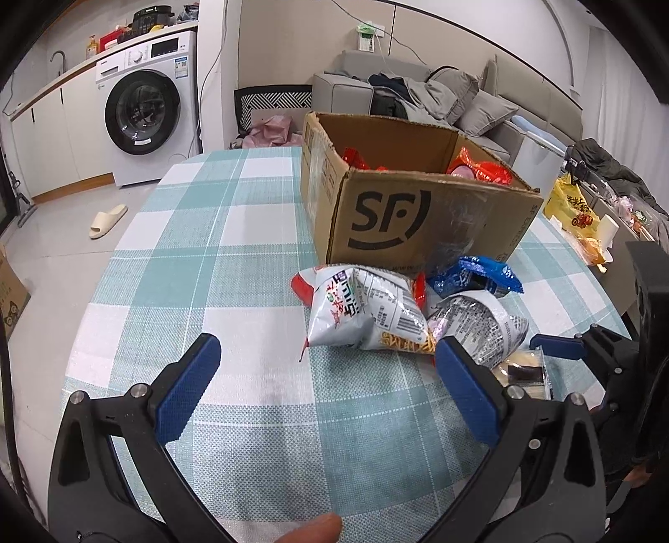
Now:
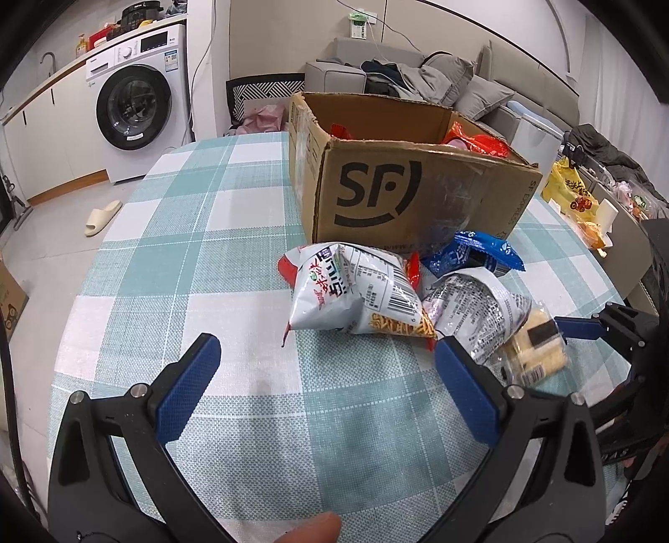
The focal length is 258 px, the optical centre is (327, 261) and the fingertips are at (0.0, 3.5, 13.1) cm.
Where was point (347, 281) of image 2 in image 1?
[360, 302]
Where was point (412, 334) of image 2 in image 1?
[417, 351]
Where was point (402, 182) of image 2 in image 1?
[412, 209]
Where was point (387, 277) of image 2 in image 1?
[397, 299]
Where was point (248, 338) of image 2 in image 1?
[264, 351]
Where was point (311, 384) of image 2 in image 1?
[323, 395]
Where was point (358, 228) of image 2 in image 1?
[370, 250]
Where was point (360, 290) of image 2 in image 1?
[371, 311]
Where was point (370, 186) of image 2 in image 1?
[383, 212]
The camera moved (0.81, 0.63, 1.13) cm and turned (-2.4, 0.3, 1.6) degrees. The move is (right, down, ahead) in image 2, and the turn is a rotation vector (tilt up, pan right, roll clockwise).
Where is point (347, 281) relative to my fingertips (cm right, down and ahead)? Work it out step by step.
In image 1: (360, 302)
Lens distortion: small
Without the rotation = (360, 302) rotated by (2.4, -0.3, -1.6) degrees = (359, 290)
Disparity in x = 359 - 347 = 12 px
Pixels from centre = 359 - 327 = 32 px
Depth = (focal length * move right - pixels from centre * move ahead) / disparity = (258 * 0.81 - 32 * 1.13) / 12 = (208.98 - 36.16) / 12 = 172.82 / 12 = 14.4 cm
Right of the camera = (x - centre x) * depth / focal length = (347 - 327) * 14.4 / 258 = 1.1 cm
Down from the camera = (y - centre y) * depth / focal length = (281 - 261) * 14.4 / 258 = 1.1 cm
From the fingertips = (right, down, depth) - fingertips = (1.1, 1.1, 14.4) - (0.0, 3.5, 13.1) = (1.1, -2.4, 1.3) cm
Would the fingertips close on that exact spot? no
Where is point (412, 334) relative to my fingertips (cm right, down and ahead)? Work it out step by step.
In image 1: (417, 351)
Lens distortion: small
Without the rotation = (417, 351) rotated by (2.4, -0.3, -1.6) degrees = (417, 336)
Disparity in x = 417 - 412 = 5 px, too small to triangulate
Estimated depth: about 12.9 cm
Right of the camera: about 4.5 cm
Down from the camera: about 3.9 cm
From the fingertips = (right, down, depth) - fingertips = (4.5, 3.9, 12.9) - (0.0, 3.5, 13.1) = (4.5, 0.4, -0.2) cm
Would the fingertips close on that exact spot? maybe
